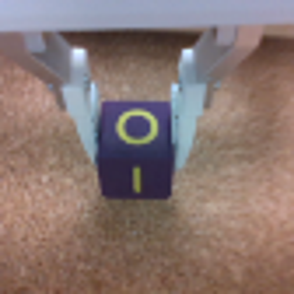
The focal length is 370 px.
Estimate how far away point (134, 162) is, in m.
0.178
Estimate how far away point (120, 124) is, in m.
0.184
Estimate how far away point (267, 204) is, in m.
0.220
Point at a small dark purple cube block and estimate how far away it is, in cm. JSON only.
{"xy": [134, 159], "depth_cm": 17.7}
